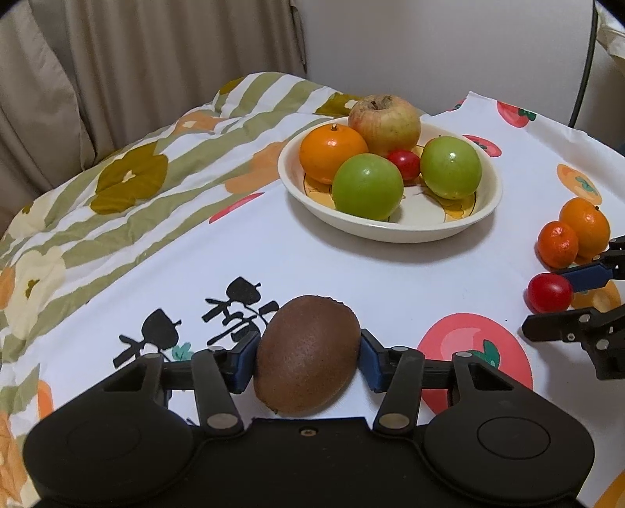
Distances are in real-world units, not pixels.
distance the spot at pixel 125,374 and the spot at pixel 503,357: 192 mm
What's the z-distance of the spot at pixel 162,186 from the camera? 637 mm
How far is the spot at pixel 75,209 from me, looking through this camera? 634 mm
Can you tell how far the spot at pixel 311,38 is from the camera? 1020 mm
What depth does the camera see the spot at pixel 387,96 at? 241 mm
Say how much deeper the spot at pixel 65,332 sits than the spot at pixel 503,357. 47 mm
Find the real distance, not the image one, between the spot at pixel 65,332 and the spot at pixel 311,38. 1414 mm
